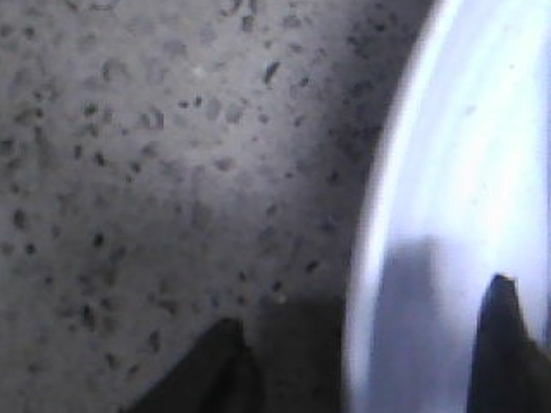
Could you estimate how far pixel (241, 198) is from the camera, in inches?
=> 5.3 in
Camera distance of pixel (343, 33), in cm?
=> 14.0 cm
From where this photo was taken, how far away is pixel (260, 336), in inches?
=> 5.4 in
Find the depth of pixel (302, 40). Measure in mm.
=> 138 mm
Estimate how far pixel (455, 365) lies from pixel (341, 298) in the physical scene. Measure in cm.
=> 2.2 cm
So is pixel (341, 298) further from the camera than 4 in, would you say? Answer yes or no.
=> yes
